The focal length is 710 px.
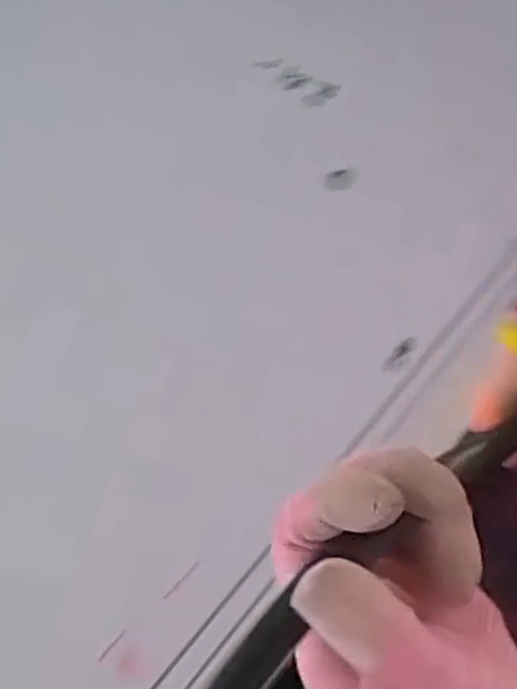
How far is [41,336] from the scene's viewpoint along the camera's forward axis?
0.577 metres

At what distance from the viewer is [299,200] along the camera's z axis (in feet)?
1.818

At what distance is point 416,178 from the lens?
0.527m

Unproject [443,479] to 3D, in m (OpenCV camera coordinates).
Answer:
(0.060, 0.043, 0.231)

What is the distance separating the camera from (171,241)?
57.5 cm

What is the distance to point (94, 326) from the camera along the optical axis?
1.927 ft

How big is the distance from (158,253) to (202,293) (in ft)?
0.153

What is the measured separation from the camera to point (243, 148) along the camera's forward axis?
1.764 ft

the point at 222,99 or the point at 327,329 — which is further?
the point at 327,329

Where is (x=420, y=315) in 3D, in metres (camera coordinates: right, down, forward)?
(0.133, -0.024, 0.570)

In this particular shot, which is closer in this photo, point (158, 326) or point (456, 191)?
point (456, 191)

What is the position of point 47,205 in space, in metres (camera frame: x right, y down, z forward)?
(-0.158, -0.109, 0.562)

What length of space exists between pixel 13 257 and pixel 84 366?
9.9cm

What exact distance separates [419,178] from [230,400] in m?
0.235

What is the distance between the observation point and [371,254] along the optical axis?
1.849ft

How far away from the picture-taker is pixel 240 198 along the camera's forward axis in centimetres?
55.9

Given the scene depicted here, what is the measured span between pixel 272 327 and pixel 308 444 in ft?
0.325

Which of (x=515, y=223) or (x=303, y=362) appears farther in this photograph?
(x=303, y=362)

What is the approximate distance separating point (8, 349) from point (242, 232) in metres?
0.194

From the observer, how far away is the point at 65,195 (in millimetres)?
560

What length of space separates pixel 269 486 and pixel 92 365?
169mm
